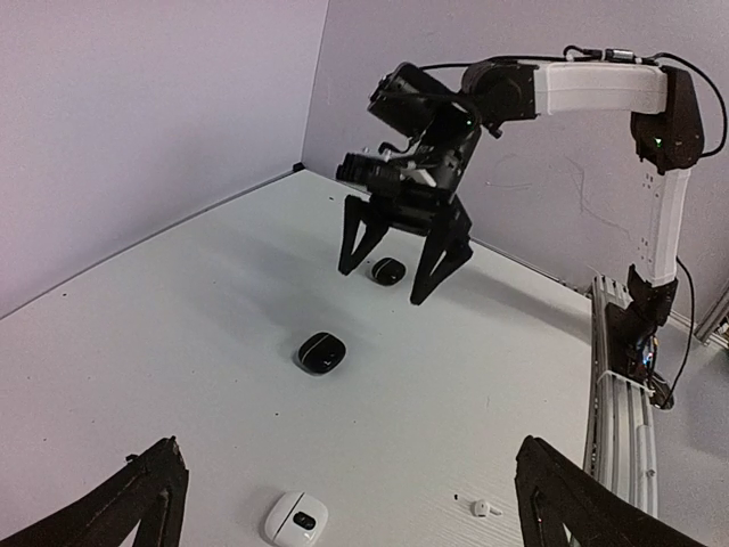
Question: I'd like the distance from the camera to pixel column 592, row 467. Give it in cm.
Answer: roughly 36.6 centimeters

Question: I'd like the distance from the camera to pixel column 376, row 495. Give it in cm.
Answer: roughly 32.0 centimeters

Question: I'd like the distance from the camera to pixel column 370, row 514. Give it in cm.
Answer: roughly 30.4 centimeters

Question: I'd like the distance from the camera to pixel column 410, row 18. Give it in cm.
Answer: roughly 65.9 centimeters

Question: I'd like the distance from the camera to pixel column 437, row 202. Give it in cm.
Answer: roughly 34.1 centimeters

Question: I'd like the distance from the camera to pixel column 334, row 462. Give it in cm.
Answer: roughly 34.4 centimeters

